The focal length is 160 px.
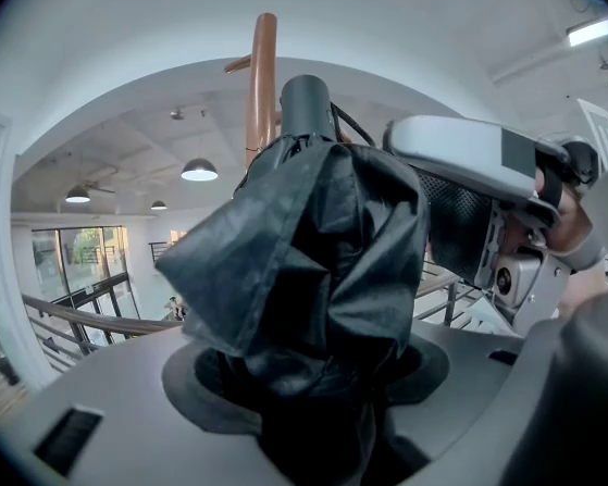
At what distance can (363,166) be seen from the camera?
0.062 meters

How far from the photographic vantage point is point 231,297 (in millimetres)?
50

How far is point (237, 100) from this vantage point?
80.02 inches

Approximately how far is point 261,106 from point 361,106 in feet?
10.973

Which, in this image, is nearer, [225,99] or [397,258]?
[397,258]

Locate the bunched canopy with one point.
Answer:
(309, 249)

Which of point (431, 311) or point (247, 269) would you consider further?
point (431, 311)

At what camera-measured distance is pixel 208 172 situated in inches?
79.29

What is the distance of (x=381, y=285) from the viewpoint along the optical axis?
62 mm

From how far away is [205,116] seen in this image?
2167mm

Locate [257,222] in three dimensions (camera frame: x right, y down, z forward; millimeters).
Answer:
(-15, -6, 51)

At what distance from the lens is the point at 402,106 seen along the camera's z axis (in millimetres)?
829

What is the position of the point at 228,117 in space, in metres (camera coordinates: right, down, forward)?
(-1.417, -2.300, 2.414)

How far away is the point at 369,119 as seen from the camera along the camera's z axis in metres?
2.689

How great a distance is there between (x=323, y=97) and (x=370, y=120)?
3.832 meters

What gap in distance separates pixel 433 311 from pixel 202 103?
12.370 feet

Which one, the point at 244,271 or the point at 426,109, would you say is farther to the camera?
the point at 426,109
